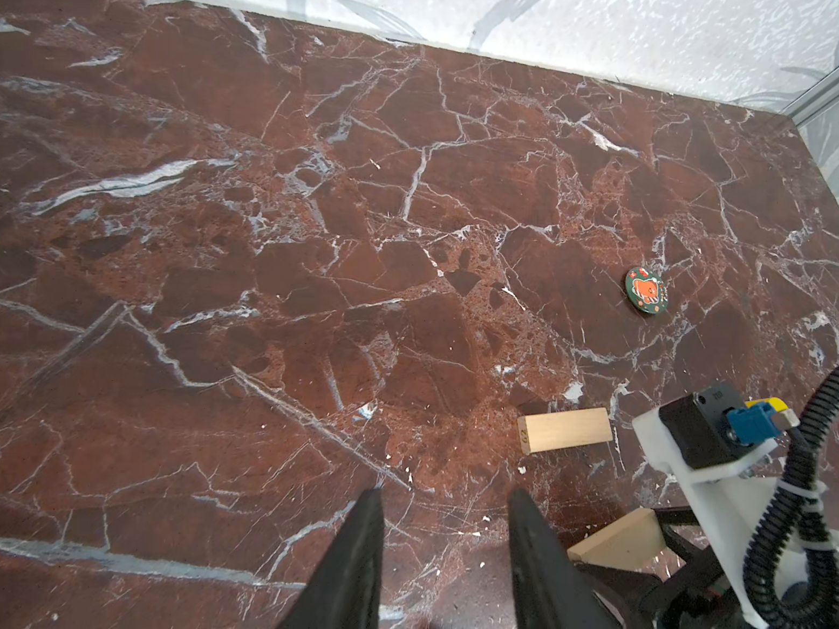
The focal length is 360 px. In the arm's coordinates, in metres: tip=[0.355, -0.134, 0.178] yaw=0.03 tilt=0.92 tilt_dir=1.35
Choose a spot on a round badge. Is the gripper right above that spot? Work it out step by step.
Round badge: at (647, 291)
Spot straight below the gripper: (370, 493)
Offset right in the picture: about 0.262 m
Offset up in the picture: about 0.166 m
Picture right, in the arm's axes = (cos(yaw), sin(yaw)) = (cos(0.03), sin(0.03)) = (1.000, 0.030)
Picture up, in the arm's axes = (-sin(yaw), cos(yaw)) = (-0.030, 1.000)
Move = offset right * picture right + offset up * picture up = 0.262 * (1.000, 0.030) + 0.166 * (-0.030, 1.000) = (0.257, 0.174) m
New position = tip + move = (0.355, -0.134) + (0.257, 0.174) = (0.612, 0.040) m
Length of the move = sqrt(0.257^2 + 0.174^2) = 0.310 m
Lined up (within 0.02 m)? 0.310 >= 0.02, so no
